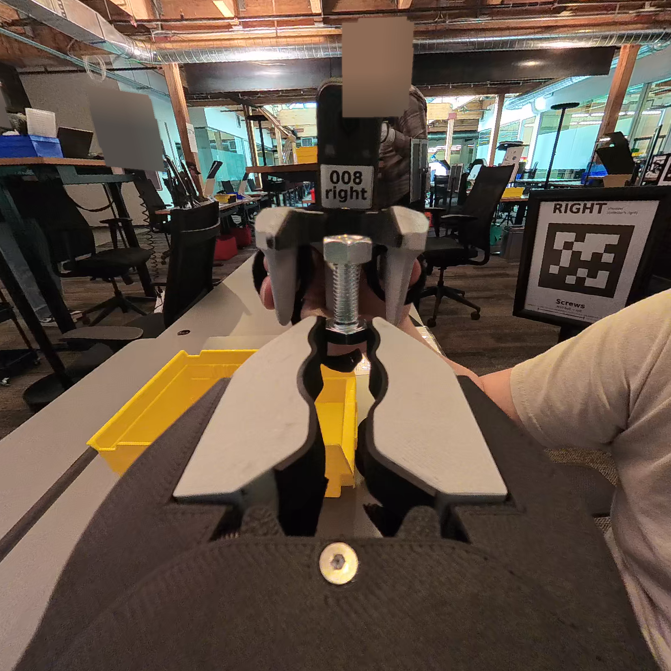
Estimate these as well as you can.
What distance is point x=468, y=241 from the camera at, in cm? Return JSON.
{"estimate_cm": 228.5}
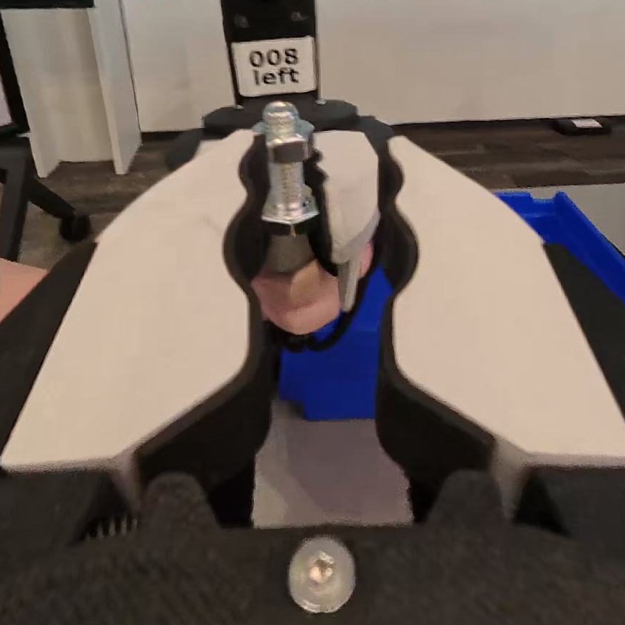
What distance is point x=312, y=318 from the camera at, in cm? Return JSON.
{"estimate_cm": 27.4}
